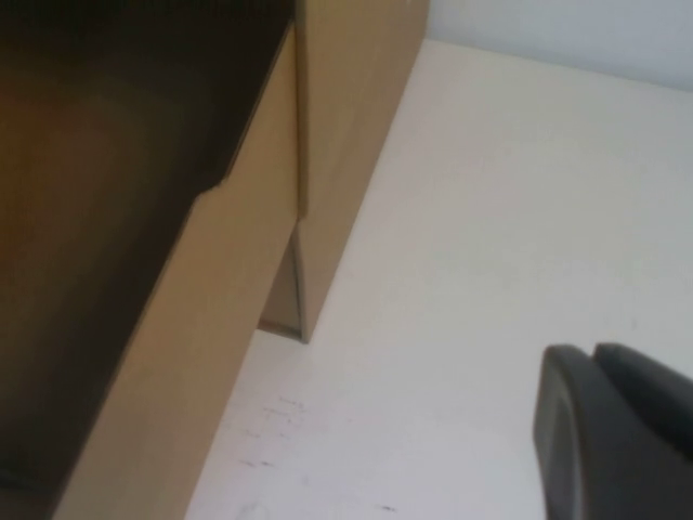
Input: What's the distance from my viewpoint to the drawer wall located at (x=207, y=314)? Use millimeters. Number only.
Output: 230
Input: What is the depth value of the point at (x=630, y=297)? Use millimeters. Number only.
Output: 484
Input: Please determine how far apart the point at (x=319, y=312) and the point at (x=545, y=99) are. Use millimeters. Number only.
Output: 304
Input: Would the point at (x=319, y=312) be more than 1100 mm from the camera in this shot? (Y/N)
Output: N
